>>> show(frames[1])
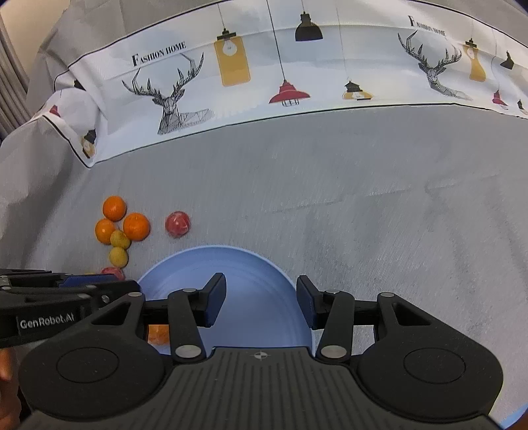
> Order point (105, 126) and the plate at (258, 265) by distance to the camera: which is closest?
The plate at (258, 265).
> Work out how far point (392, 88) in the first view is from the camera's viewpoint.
416 millimeters.
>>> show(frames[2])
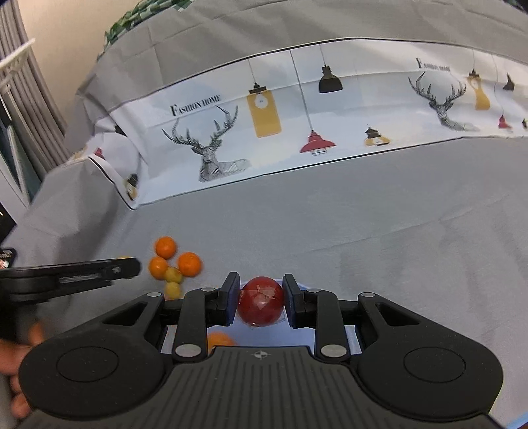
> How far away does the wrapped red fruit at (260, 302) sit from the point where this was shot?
129 millimeters.
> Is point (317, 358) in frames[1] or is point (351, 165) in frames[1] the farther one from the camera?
Point (351, 165) in frames[1].
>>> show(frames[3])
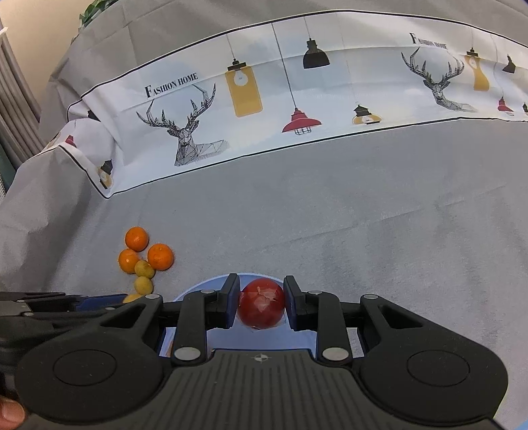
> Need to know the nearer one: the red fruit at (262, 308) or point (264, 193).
The red fruit at (262, 308).
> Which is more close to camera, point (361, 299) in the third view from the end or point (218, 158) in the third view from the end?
Point (361, 299) in the third view from the end.
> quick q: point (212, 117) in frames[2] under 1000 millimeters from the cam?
Yes.
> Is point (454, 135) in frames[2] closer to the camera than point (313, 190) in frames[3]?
No.
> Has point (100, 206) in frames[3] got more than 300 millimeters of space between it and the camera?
Yes.
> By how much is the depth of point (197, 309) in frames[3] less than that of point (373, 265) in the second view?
213 millimeters.
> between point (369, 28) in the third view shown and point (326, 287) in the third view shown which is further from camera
Point (369, 28) in the third view shown.
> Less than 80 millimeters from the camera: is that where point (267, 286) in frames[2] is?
No.
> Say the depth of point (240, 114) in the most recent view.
523 millimeters.
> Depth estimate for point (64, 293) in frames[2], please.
175 millimeters.
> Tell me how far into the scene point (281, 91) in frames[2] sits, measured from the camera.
517 millimeters.
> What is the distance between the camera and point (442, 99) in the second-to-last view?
451 millimeters.
